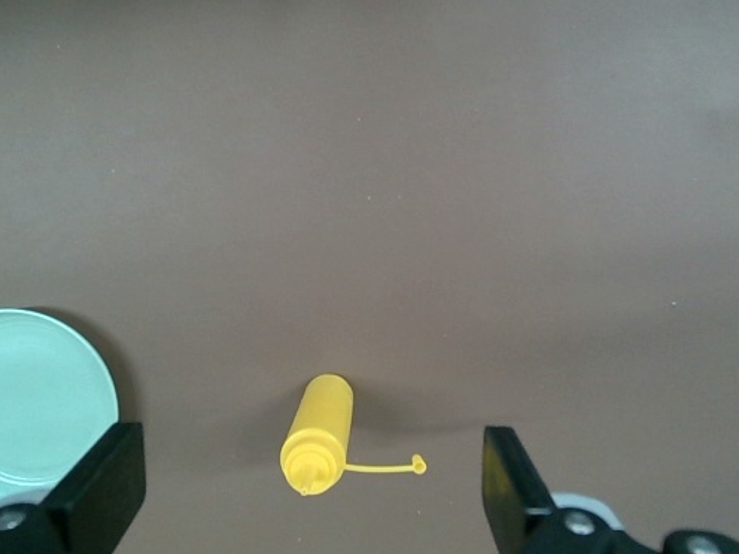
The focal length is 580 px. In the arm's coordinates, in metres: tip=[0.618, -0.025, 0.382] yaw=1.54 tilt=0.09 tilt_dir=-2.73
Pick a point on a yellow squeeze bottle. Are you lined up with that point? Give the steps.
Yellow squeeze bottle: pixel (315, 465)
Going straight down, the gripper lands at: (358, 279)
Offset right in the picture: about -0.027 m
Offset up in the picture: about -0.116 m
Picture right, in the arm's axes = (cos(yaw), sin(yaw)) = (cos(1.54), sin(1.54)) = (0.031, 1.000)
Picture up, in the arm's axes = (-sin(yaw), cos(yaw)) = (-1.000, 0.031)
Move = offset right * picture right + offset up * picture up = -0.027 * (0.031, 1.000) + (-0.116) * (-1.000, 0.031) = (0.115, -0.031) m
Target = tip + move = (0.618, -0.025) + (0.115, -0.031) = (0.733, -0.056) m
Distance to move = sqrt(0.115^2 + (-0.031)^2) = 0.119 m
Lined up (within 0.02 m)? 0.119 >= 0.02, so no
